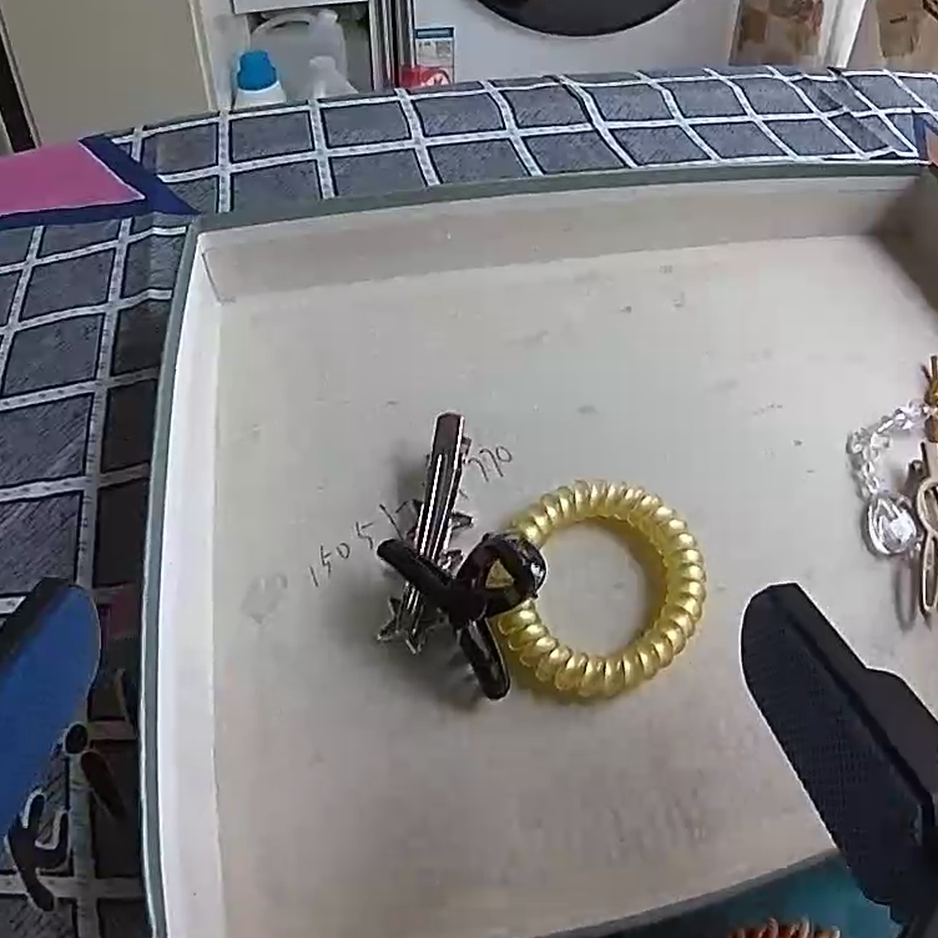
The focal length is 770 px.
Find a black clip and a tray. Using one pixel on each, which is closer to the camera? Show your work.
Black clip: pixel (459, 594), depth ~ 16.2 cm
Tray: pixel (695, 336), depth ~ 23.9 cm
Comparison: 16.2 < 23.9
Answer: black clip
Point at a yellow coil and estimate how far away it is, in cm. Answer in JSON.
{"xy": [570, 674], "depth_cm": 15.9}
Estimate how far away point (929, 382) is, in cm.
22.1
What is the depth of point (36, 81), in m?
0.864
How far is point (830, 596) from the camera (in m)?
0.173
